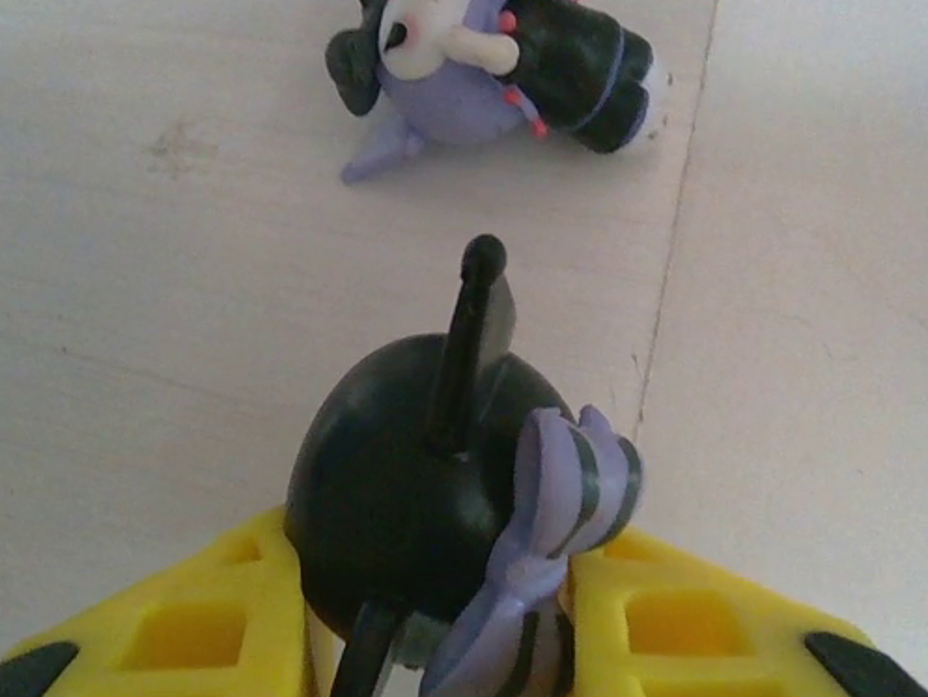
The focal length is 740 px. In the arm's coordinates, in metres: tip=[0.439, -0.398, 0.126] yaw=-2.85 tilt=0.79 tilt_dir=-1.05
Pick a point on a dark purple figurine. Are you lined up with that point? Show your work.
Dark purple figurine: pixel (391, 477)
Spot straight below the gripper: (440, 561)
Gap right in the image ≈ 0.001 m
Gap up in the image ≈ 0.009 m
Image right, in the arm's axes = (cos(yaw), sin(yaw)) = (cos(-2.85), sin(-2.85)) = (-0.958, -0.287)
Image up, in the arm's axes = (-sin(yaw), cos(yaw)) = (0.287, -0.958)
Move = gap right × image right + gap up × image up = 0.001 × (-0.958, -0.287) + 0.009 × (0.287, -0.958) = (0.002, -0.009) m
Target = tip + move = (0.439, -0.398) + (0.002, -0.009) = (0.441, -0.407) m
Distance to move = √(0.002² + (-0.009)²) = 0.009 m
Lined up (within 0.02 m)? 0.009 < 0.02, so yes
